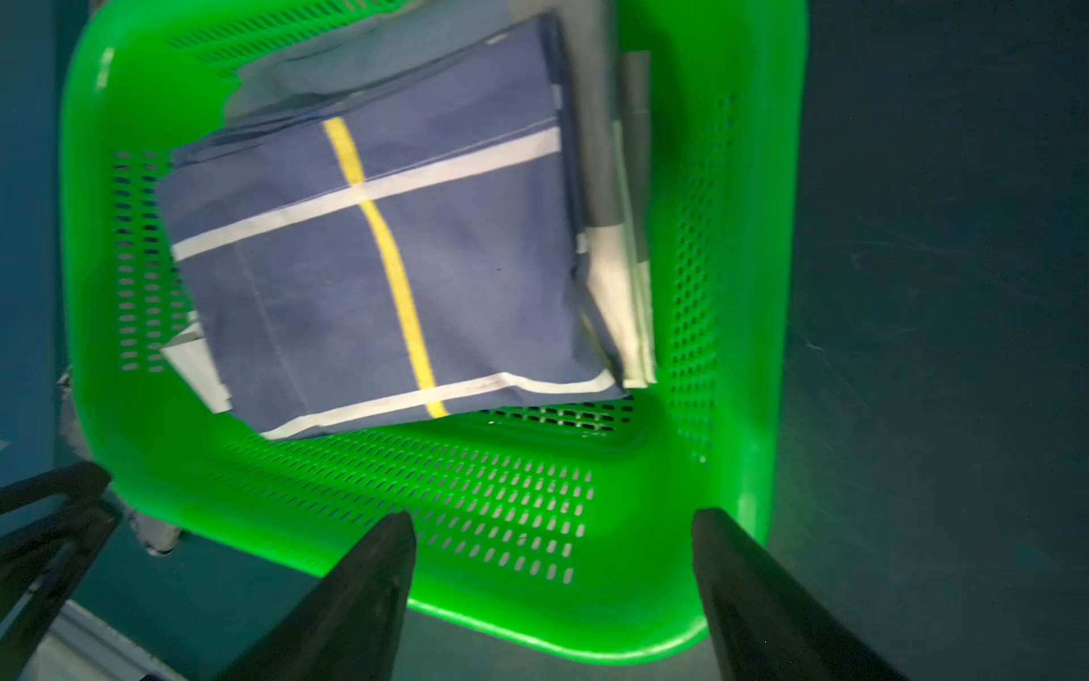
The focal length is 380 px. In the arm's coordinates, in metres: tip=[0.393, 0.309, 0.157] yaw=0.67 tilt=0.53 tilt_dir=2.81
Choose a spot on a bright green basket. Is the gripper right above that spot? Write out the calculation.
Bright green basket: pixel (550, 502)
Going straight down, the gripper lands at: (613, 418)
Error right in the picture ~ -0.029 m
Error up in the picture ~ -0.036 m
Picture right, in the arm's axes = (cos(yaw), sin(yaw)) = (cos(0.67), sin(0.67)) = (0.784, 0.621)
Picture up, in the arm's axes = (-sin(yaw), cos(yaw)) = (-0.621, 0.784)
Move = error right * picture right + error up * picture up = -0.029 * (0.784, 0.621) + (-0.036) * (-0.621, 0.784) = (0.000, -0.046) m
Target = tip + move = (0.393, 0.309) + (0.000, -0.046) = (0.393, 0.263) m
Length of the move = sqrt(0.000**2 + (-0.046)**2) = 0.046 m
Lined up (within 0.02 m)? 0.046 >= 0.02, so no
